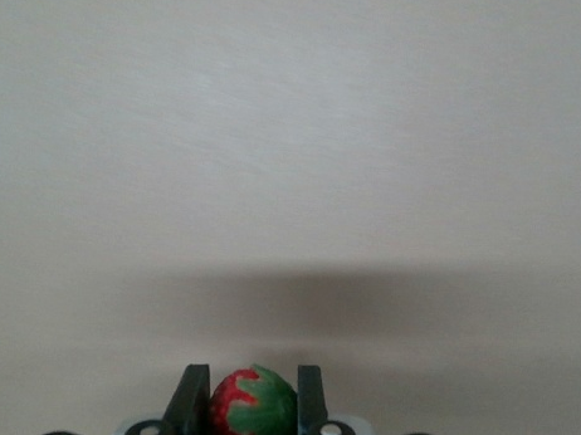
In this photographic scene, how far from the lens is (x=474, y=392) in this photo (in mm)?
221

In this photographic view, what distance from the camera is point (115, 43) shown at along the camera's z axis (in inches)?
8.54

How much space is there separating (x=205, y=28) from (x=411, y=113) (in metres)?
0.100

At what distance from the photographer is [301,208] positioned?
21.9 centimetres

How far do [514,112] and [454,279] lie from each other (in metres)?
0.078

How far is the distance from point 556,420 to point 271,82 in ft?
0.653

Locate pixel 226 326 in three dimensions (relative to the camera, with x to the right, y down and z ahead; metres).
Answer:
(-0.029, 0.049, 0.222)

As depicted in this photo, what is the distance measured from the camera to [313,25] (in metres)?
0.215

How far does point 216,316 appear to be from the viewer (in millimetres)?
222

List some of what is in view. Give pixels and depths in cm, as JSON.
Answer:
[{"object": "strawberry", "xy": [252, 423], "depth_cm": 14.0}]

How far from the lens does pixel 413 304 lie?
22.0 cm

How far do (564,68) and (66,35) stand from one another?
223mm

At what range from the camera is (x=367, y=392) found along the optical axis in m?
0.222

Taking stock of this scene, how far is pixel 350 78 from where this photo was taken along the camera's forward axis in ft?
0.707

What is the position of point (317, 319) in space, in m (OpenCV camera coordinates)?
(0.012, 0.046, 0.221)
